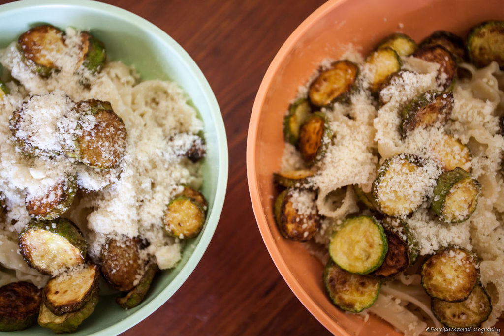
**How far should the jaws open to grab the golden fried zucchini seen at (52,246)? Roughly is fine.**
Approximately 3 cm.

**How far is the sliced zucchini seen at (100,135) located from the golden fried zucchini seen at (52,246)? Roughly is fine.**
6 cm or so.

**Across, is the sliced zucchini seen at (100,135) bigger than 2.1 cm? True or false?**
True

